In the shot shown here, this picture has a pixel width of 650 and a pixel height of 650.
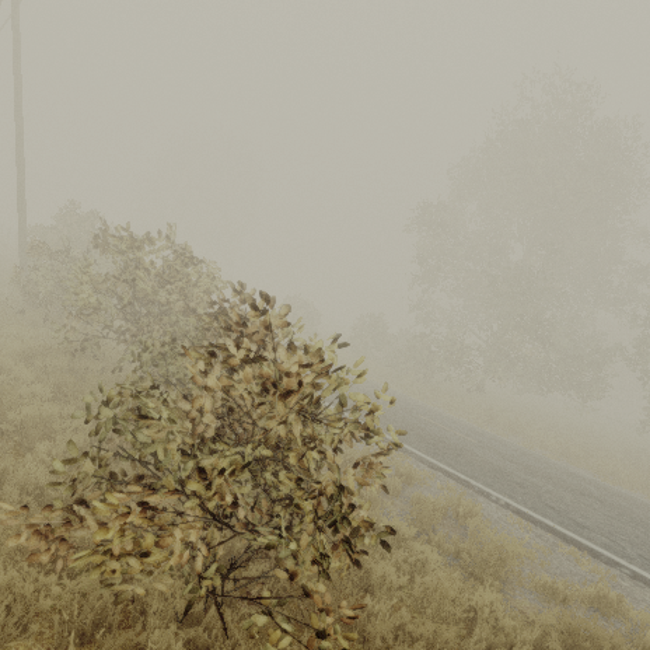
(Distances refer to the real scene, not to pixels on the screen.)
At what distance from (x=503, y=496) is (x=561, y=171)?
20.2m

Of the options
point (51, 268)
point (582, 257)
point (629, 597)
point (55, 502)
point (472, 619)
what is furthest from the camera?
point (582, 257)

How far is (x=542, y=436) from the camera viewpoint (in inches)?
723

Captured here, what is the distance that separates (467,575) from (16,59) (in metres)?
21.3

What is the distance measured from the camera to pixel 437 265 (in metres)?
27.2

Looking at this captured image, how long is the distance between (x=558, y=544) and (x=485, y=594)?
13.1ft

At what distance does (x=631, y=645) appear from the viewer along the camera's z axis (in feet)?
15.7

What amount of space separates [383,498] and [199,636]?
4684 mm

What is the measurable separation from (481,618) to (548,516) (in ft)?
16.2

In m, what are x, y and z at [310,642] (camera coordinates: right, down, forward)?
(-0.11, 2.42, 3.22)

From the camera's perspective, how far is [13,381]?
7952mm

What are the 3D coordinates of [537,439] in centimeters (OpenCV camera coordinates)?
(926, 499, 1843)

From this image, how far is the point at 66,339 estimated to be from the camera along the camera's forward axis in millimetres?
9343

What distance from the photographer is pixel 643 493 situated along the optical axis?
14625 millimetres

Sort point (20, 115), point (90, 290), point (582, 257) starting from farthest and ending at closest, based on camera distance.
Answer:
1. point (582, 257)
2. point (20, 115)
3. point (90, 290)

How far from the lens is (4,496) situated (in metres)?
4.67

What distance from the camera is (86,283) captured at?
377 inches

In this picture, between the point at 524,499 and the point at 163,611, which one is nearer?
the point at 163,611

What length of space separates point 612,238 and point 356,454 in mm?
26458

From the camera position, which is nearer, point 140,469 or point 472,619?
point 140,469

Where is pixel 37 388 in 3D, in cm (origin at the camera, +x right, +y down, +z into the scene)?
(-471, 110, 775)

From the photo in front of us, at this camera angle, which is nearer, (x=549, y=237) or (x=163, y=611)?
(x=163, y=611)

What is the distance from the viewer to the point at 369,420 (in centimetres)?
367
